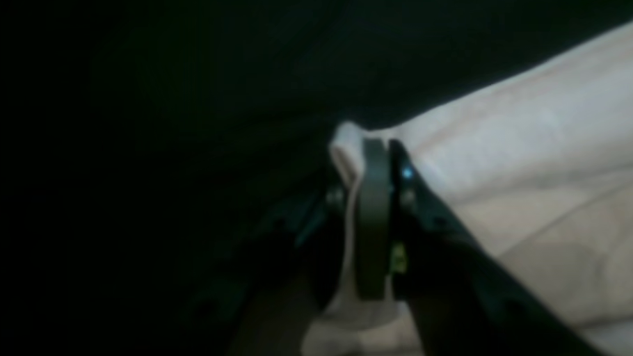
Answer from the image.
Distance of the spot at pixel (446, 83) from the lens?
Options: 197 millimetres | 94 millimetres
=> 197 millimetres
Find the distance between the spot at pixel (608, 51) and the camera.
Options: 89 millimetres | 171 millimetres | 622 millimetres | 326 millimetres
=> 171 millimetres
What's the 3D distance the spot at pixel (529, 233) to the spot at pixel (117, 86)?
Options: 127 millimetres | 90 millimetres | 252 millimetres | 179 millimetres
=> 252 millimetres
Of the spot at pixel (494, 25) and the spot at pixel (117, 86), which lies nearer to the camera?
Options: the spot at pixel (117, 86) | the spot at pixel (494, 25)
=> the spot at pixel (494, 25)
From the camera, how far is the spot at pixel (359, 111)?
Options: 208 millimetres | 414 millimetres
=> 208 millimetres
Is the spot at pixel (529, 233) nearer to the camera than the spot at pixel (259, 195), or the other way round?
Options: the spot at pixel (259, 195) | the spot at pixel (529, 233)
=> the spot at pixel (529, 233)
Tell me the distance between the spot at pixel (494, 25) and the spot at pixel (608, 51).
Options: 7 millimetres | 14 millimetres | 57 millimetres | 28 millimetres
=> 57 millimetres
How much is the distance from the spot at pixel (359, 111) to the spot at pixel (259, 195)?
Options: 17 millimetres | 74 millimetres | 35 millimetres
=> 74 millimetres
